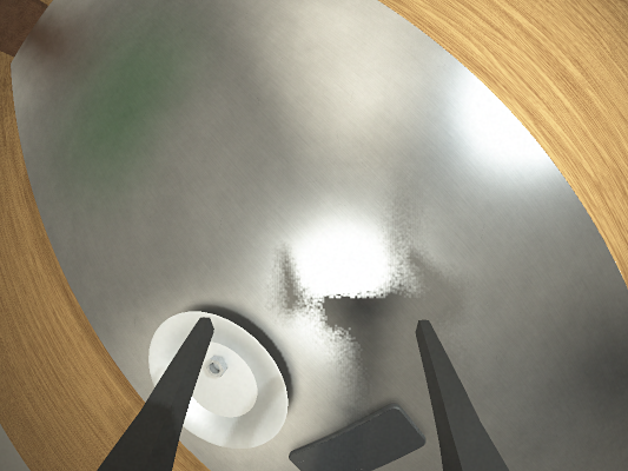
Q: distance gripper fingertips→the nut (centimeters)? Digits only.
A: 19.8
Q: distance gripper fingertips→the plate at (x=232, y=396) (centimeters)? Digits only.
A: 20.9
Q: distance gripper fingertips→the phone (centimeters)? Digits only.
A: 21.5
